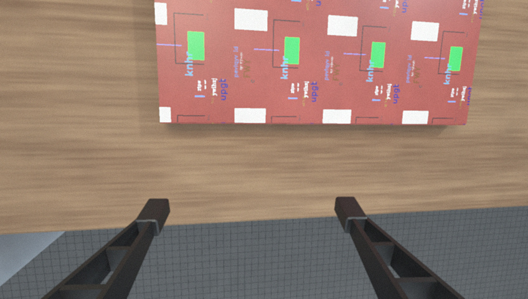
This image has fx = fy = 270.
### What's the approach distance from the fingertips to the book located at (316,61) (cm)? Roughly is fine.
approximately 11 cm

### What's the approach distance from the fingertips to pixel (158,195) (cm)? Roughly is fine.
approximately 9 cm

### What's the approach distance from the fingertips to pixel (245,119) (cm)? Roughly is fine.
approximately 9 cm

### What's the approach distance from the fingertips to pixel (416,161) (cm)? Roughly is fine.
approximately 12 cm

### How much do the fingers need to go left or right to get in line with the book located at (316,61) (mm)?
right: 46 mm

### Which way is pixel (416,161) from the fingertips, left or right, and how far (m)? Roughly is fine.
right: 0.14 m

